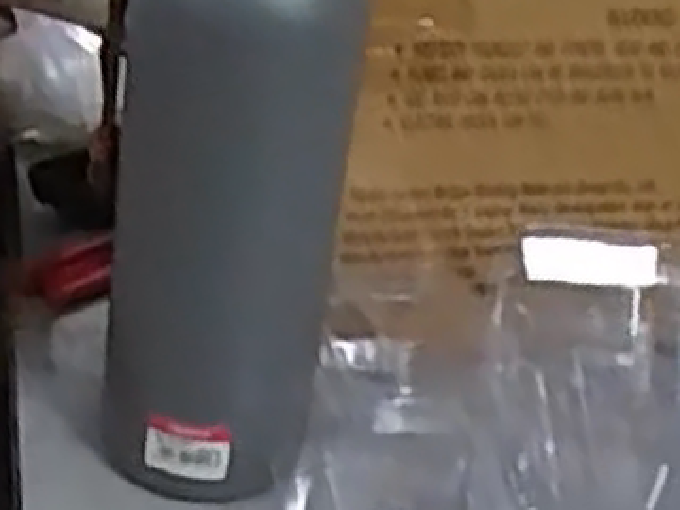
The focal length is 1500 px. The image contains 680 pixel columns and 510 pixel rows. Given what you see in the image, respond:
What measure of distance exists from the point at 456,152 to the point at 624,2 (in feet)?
0.298

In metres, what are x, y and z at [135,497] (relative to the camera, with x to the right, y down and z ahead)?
(-0.081, 0.096, 0.586)

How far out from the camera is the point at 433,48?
60.3cm

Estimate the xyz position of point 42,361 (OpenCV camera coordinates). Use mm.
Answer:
(-132, 47, 657)

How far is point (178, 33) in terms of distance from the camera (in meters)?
0.511

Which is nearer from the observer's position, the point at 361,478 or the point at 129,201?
the point at 129,201

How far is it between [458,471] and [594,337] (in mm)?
81

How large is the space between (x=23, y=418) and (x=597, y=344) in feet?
0.803

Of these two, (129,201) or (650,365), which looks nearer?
(129,201)

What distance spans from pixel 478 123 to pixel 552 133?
3.5 cm

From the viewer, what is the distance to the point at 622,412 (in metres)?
0.649

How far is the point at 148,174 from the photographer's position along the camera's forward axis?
0.560m

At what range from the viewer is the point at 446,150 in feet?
2.077

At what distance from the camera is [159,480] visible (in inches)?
23.10

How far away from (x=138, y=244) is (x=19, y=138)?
238 mm

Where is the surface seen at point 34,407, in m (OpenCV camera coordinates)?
(-0.131, 0.065, 0.635)

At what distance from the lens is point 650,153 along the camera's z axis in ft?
2.169

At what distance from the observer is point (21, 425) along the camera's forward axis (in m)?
0.628

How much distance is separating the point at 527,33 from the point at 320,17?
0.478ft

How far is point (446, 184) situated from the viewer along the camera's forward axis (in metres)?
0.643
